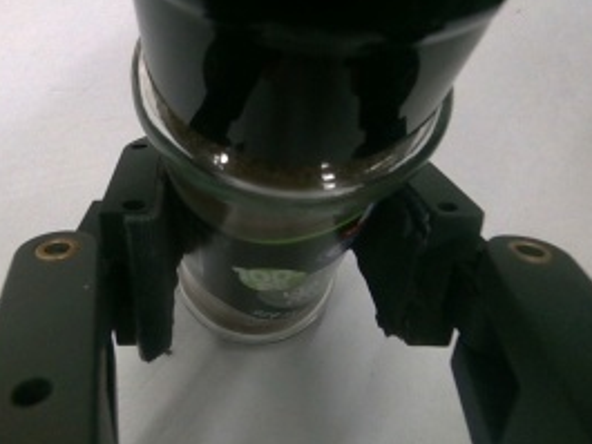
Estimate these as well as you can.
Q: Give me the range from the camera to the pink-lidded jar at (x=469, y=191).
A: I can't answer that: there isn't a pink-lidded jar in the photo.
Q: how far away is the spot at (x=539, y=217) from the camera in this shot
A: Somewhere near 15.5 cm.
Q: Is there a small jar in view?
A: yes
